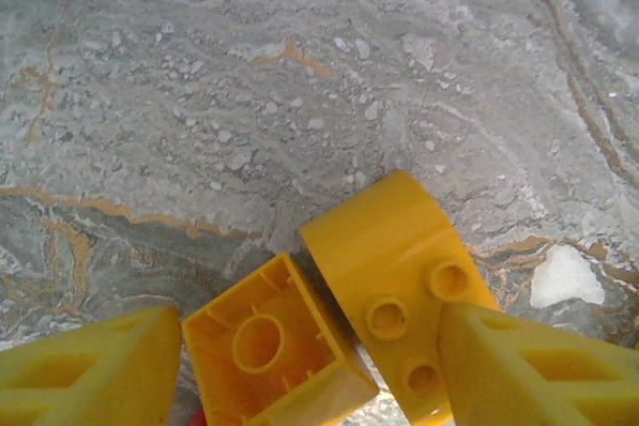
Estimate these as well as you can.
Prompt: The yellow lego at (273, 361): lateral and vertical shift needed to align the TCP?
Response: 0.7 centimetres left and 0.5 centimetres down.

